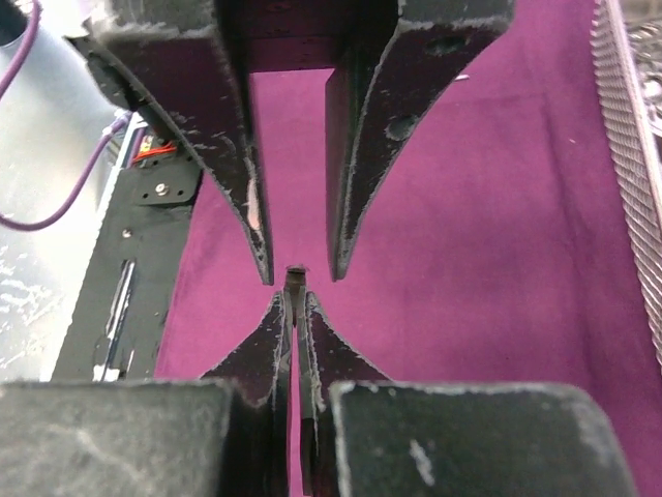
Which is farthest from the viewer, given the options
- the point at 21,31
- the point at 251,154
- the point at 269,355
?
the point at 21,31

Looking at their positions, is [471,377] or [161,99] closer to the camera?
[161,99]

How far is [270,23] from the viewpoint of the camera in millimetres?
111

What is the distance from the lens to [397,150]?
0.123 meters

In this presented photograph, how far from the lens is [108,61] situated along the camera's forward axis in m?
0.332

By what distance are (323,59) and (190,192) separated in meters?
0.296

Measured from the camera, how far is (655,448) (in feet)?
0.829

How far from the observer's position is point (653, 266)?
26.5cm

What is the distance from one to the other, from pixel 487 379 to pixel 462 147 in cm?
18.3

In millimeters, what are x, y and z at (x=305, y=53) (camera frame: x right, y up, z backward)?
(-8, 61, -140)

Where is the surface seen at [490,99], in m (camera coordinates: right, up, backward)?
(0.133, 0.125, -0.384)

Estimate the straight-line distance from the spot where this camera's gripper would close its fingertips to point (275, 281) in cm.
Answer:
20.8

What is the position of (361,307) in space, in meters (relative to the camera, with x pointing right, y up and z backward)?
(0.022, -0.043, -0.329)

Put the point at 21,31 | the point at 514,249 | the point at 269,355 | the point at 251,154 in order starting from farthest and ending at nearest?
the point at 21,31 > the point at 514,249 > the point at 251,154 > the point at 269,355

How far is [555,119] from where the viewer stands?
0.359 meters

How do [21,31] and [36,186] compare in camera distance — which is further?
[21,31]

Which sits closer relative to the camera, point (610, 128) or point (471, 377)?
point (471, 377)

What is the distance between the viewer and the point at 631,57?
11.49 inches

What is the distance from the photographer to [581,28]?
39.3 centimetres

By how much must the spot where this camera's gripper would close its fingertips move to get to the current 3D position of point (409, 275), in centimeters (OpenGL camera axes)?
(6.8, -0.3, -18.2)

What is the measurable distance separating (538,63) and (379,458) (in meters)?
0.431

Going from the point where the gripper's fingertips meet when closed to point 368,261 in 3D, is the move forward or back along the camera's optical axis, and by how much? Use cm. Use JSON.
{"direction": "forward", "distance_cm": 19.5}

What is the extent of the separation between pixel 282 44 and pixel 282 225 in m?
0.254

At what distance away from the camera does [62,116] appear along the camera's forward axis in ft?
1.746

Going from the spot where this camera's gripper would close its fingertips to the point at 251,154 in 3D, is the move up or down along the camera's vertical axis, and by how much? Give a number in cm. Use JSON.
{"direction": "up", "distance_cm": 4.3}

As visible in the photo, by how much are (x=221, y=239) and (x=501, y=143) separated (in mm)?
242

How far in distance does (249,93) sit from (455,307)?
24.4 centimetres
